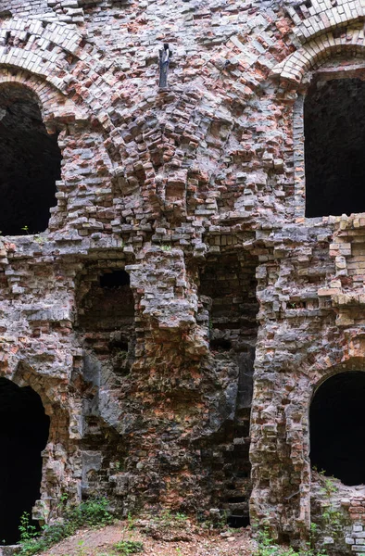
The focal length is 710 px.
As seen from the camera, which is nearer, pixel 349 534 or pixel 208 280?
pixel 349 534

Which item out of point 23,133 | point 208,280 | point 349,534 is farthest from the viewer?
point 23,133

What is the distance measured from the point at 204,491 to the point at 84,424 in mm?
1676

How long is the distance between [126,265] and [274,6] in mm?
3974

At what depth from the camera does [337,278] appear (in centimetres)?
823

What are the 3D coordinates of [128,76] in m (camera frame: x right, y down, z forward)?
(-0.72, -2.67, 9.46)

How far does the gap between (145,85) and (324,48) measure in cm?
235

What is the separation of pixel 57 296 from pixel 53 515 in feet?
8.57

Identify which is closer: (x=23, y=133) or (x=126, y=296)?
(x=126, y=296)

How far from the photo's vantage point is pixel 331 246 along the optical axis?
836 cm

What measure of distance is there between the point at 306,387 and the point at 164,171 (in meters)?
3.11

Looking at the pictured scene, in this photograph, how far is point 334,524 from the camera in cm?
768

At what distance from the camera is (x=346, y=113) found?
10.6 metres

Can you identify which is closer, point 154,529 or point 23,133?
point 154,529

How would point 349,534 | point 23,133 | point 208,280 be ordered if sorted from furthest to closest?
point 23,133 → point 208,280 → point 349,534

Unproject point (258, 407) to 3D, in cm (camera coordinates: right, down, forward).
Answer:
(85, 146, 806)

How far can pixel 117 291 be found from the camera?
9266 mm

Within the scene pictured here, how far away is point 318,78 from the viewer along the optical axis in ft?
30.7

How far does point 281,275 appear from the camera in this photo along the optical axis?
847cm

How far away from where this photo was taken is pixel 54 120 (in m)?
9.51

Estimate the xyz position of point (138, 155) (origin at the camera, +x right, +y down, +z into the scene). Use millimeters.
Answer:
(-556, -1551, 9023)

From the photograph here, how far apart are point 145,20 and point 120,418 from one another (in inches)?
208

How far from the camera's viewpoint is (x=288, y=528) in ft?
25.1
